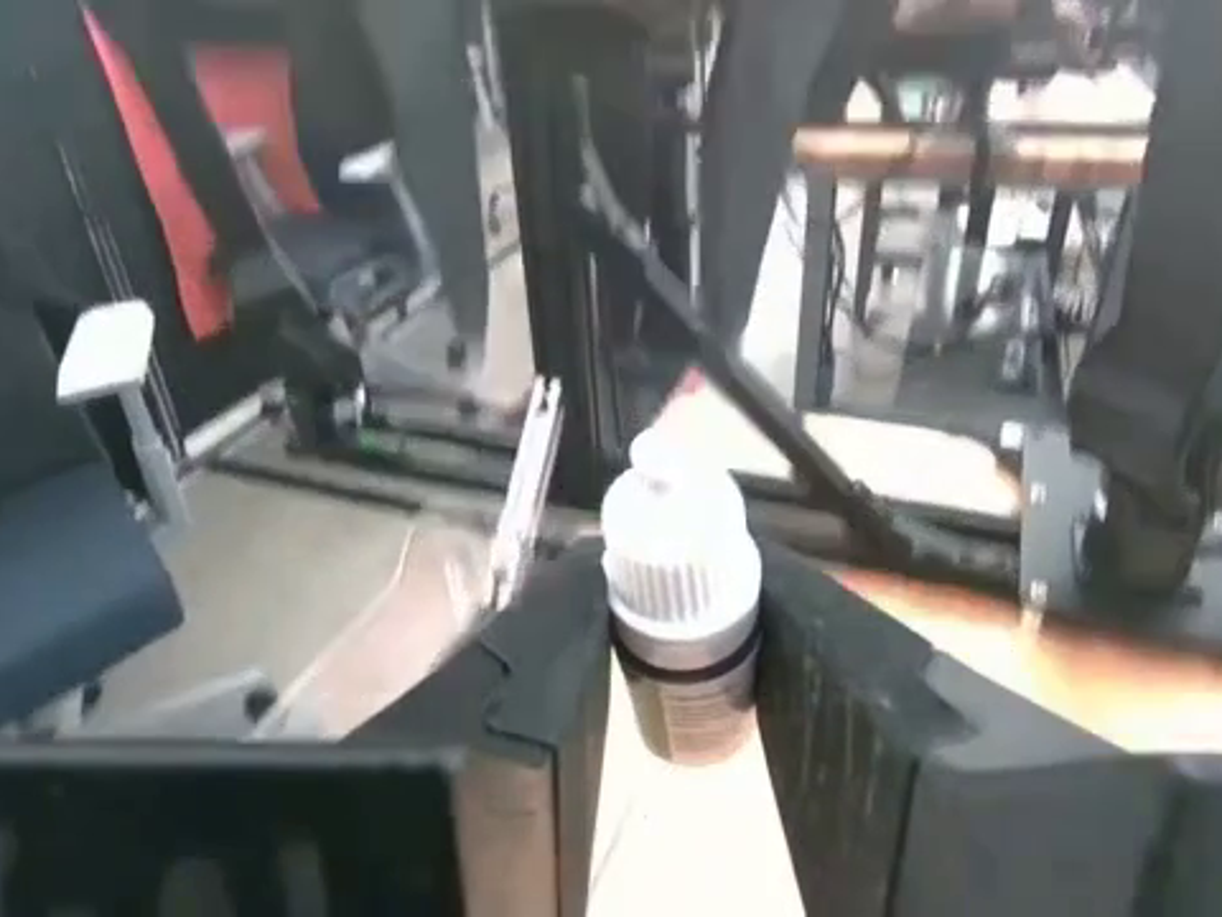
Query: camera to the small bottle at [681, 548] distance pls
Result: Estimated at 8.4cm.
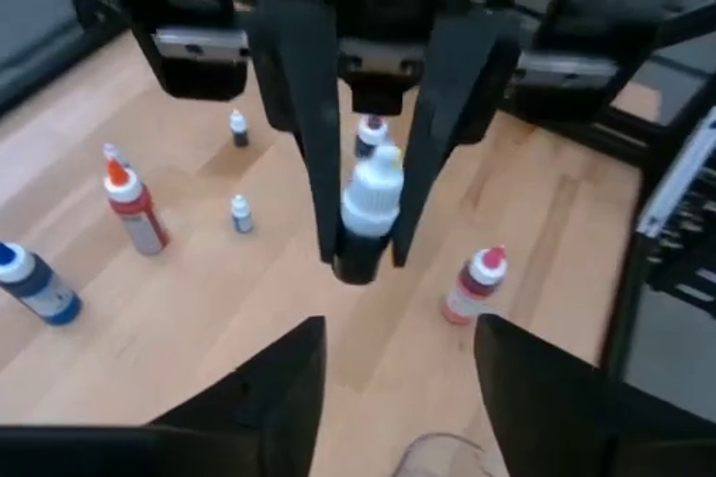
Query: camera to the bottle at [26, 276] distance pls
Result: Estimated at 34.9cm.
